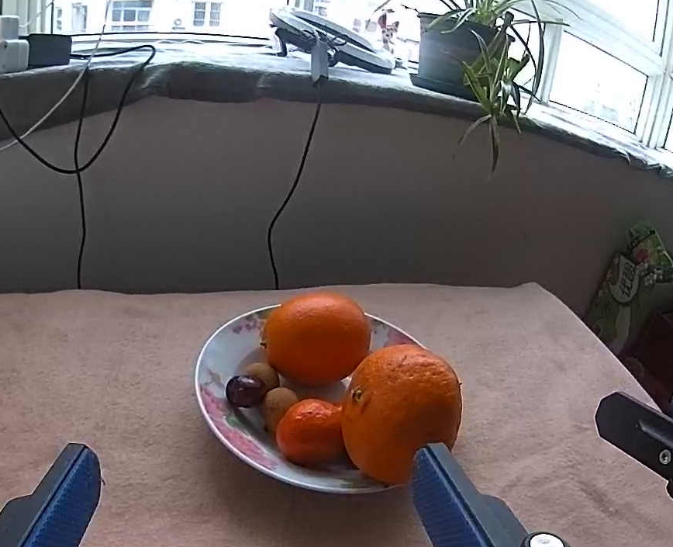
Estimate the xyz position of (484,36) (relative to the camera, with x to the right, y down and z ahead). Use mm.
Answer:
(205, -313, 558)

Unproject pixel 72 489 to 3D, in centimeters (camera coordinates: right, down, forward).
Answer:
(-5.7, 4.7, 8.5)

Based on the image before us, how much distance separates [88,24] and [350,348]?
1.19 m

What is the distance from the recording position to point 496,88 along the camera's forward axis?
48.4 cm

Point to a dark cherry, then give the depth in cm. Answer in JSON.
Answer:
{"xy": [245, 390], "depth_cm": 28.5}

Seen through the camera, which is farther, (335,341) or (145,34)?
(145,34)

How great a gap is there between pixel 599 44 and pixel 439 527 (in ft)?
6.47

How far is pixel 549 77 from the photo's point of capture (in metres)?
1.48

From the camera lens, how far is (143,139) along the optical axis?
472mm

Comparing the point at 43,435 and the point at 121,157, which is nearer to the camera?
the point at 43,435

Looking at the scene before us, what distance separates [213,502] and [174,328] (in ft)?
0.56

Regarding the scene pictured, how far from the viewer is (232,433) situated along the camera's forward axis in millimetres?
261

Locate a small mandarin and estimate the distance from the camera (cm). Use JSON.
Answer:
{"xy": [308, 430], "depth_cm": 25.5}

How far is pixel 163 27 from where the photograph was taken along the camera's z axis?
1.10 meters

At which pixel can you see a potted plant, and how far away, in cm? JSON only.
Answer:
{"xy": [467, 46], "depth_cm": 56.8}

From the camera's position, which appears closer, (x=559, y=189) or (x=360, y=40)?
(x=559, y=189)

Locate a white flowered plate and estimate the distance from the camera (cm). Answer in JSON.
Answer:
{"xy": [214, 365], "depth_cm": 30.7}

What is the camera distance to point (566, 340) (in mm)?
477

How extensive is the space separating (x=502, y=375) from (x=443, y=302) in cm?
11.8

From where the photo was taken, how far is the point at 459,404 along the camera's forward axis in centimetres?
22.9

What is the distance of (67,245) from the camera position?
1.607 ft
